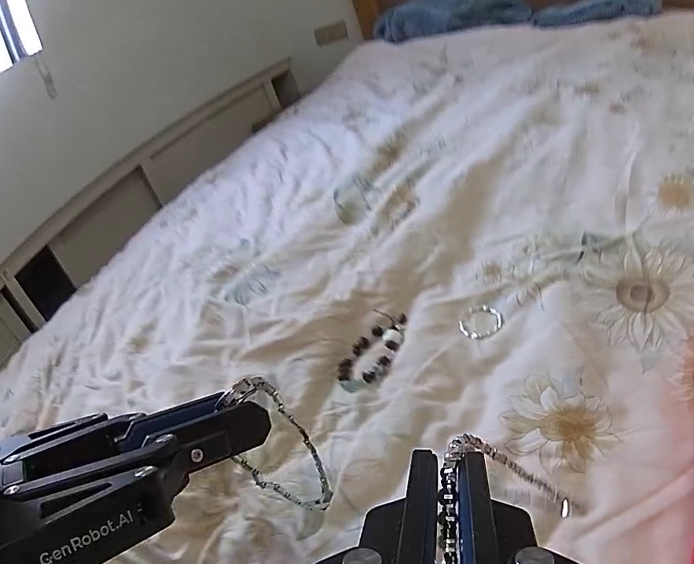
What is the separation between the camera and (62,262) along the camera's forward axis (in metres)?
1.429

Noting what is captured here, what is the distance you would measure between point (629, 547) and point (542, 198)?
0.435 meters

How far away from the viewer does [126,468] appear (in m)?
0.139

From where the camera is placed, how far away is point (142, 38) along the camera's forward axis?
1551 millimetres

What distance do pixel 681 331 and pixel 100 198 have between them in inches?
66.56

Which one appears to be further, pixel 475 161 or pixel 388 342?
pixel 475 161

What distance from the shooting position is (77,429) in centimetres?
18.7

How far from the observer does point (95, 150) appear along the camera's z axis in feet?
4.828

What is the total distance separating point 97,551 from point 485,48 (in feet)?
4.710

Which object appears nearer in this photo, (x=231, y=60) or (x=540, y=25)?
(x=540, y=25)

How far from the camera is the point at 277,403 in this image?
1.418ft

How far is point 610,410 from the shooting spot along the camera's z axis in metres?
0.303

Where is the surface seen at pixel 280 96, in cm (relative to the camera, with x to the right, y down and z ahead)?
(-34.8, -89.8, 222.6)

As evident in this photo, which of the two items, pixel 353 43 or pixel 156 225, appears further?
pixel 353 43

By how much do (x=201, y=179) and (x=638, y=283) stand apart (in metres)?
1.098

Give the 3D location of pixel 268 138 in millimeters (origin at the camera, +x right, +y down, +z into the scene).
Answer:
(-225, -392, 1282)

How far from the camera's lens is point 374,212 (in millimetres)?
669

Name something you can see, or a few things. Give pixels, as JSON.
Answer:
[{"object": "silver link chain", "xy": [453, 560]}]
